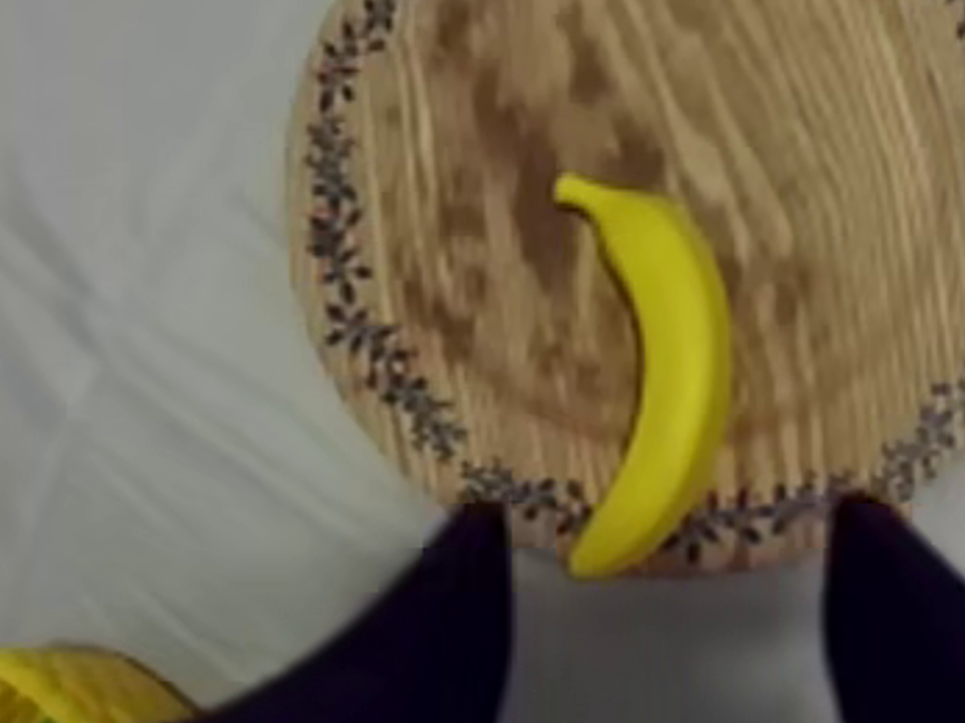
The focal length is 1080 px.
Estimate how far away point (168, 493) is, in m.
0.449
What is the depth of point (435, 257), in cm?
43.4
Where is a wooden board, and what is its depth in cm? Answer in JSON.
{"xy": [679, 9], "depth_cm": 43.4}
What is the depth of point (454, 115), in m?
0.441
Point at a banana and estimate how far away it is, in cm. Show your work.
Position in the image: (654, 246)
Edge pixels: (639, 192), (655, 548)
Apparent span = sqrt((655 - 639)^2 + (548 - 192)^2) = 356 px
Real span ≈ 13.6 cm
Depth = focal length * real span / apparent span = 1080 * 13.6 / 356 = 41.3 cm
